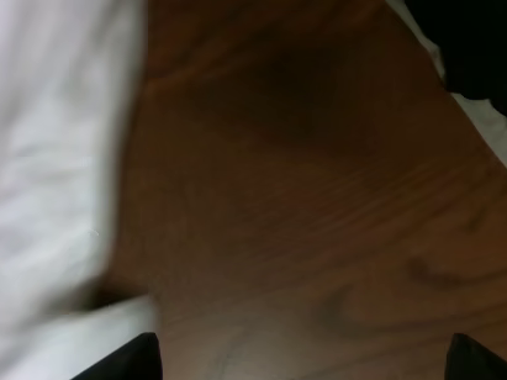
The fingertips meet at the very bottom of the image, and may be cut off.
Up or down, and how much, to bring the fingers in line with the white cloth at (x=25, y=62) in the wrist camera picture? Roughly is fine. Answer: 0.06 metres up
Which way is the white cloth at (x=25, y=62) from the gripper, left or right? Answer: Left
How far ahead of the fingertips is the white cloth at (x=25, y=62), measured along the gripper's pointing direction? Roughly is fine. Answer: Around 0.24 metres
